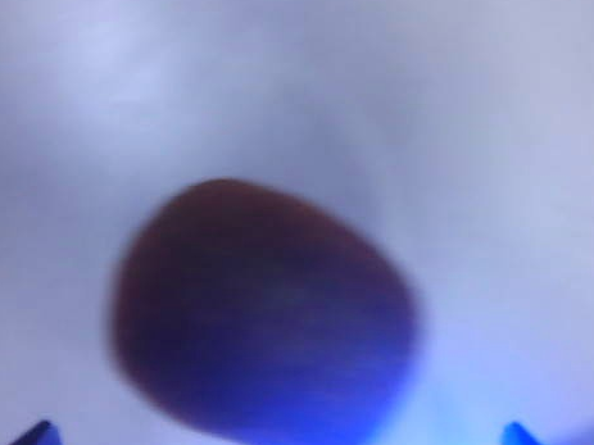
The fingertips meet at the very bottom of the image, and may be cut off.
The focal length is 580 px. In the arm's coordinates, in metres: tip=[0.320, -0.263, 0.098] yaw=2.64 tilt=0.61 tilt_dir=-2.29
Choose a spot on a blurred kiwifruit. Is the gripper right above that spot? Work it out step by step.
Blurred kiwifruit: at (263, 318)
Where the gripper would land: (263, 352)
Error right in the image ≈ 0.000 m
Error up in the image ≈ 0.009 m
Image right, in the arm's axes = (cos(yaw), sin(yaw)) = (cos(2.64), sin(2.64)) = (-0.877, 0.481)
Image up, in the arm's axes = (-sin(yaw), cos(yaw)) = (-0.481, -0.877)
Move = error right · image right + error up · image up = 0.000 · (-0.877, 0.481) + 0.009 · (-0.481, -0.877) = (-0.004, -0.008) m
New position = tip + move = (0.320, -0.263) + (-0.004, -0.008) = (0.316, -0.271) m
Length of the move = √((-0.004)² + (-0.008)²) = 0.009 m
Lined up (within 0.02 m)? 0.009 < 0.02, so yes
